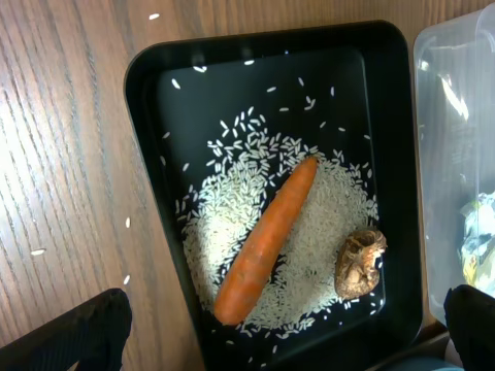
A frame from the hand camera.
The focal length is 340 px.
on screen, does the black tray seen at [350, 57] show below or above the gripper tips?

Above.

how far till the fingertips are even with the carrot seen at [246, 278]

11.0 cm.

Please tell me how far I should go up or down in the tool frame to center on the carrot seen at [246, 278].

8.8 cm down.

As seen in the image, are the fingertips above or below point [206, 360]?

Above.

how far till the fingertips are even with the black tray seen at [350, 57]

20.5 cm.

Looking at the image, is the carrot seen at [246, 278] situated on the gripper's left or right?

Left.

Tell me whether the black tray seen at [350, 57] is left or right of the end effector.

Right.

